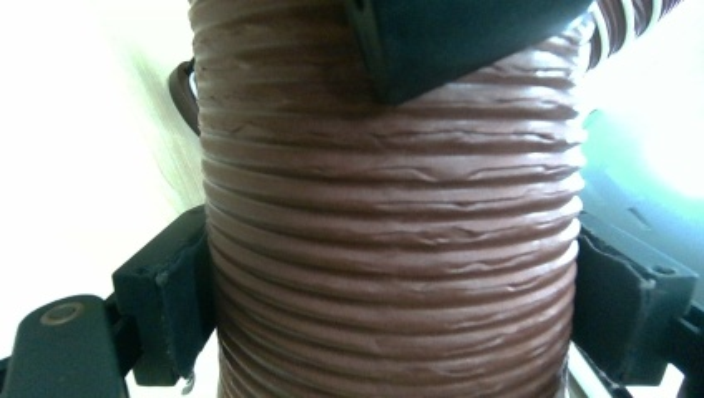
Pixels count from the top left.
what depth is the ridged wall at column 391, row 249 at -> Looks like 5.2 cm.
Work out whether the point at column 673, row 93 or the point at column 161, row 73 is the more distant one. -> That's the point at column 673, row 93.
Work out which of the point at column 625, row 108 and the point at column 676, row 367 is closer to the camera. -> The point at column 676, row 367, by the look of it.
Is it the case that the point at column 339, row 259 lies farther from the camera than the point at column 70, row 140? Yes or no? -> no
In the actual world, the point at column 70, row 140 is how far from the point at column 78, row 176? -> About 2.2 cm apart.
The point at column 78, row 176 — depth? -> Roughly 16.0 cm.
